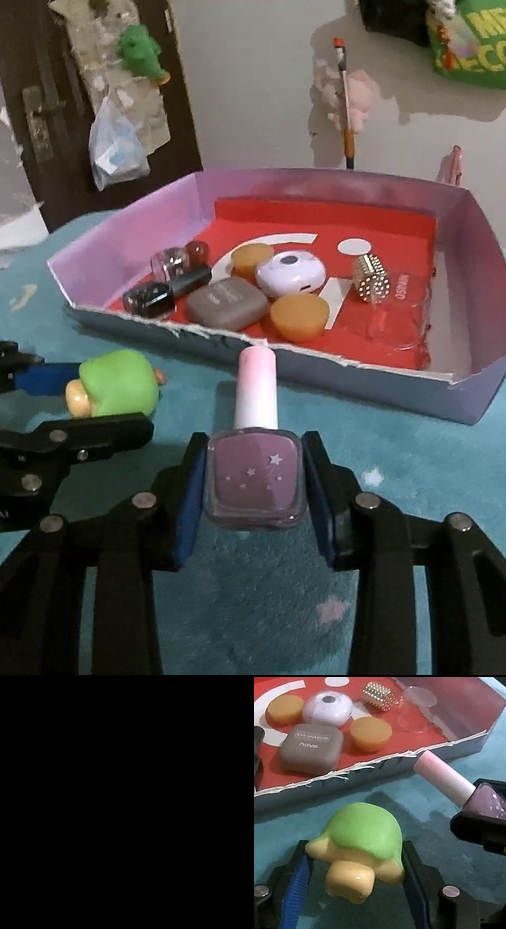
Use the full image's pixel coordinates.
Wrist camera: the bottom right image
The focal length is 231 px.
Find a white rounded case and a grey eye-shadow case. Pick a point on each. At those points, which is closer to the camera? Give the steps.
White rounded case: pixel (326, 709), depth ≈ 20.6 cm
Grey eye-shadow case: pixel (311, 747), depth ≈ 17.6 cm
Compare the depths: 17.6 < 20.6
Closer to the camera: grey eye-shadow case
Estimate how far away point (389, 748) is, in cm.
21.1
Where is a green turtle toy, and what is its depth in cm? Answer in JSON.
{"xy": [362, 844], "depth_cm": 9.2}
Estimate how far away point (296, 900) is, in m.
0.082
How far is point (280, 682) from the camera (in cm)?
27.3
